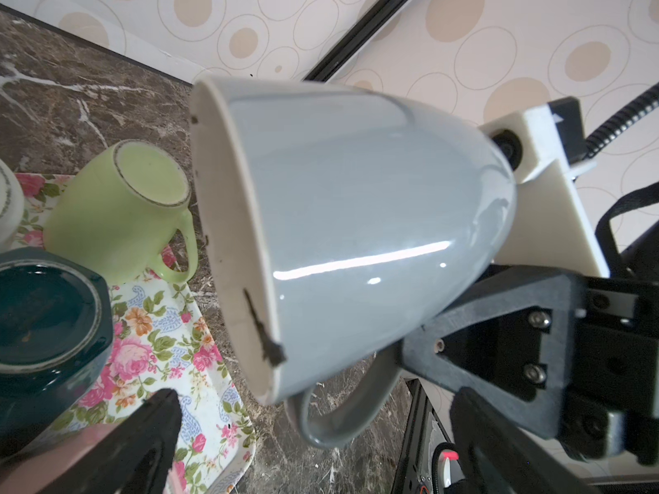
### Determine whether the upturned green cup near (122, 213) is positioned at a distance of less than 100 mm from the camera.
No.

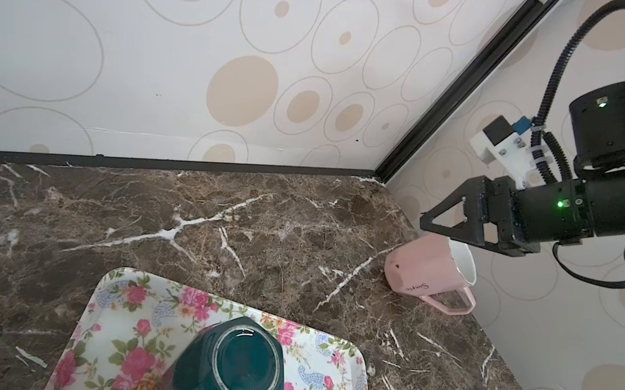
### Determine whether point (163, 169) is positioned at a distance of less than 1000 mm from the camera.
Yes.

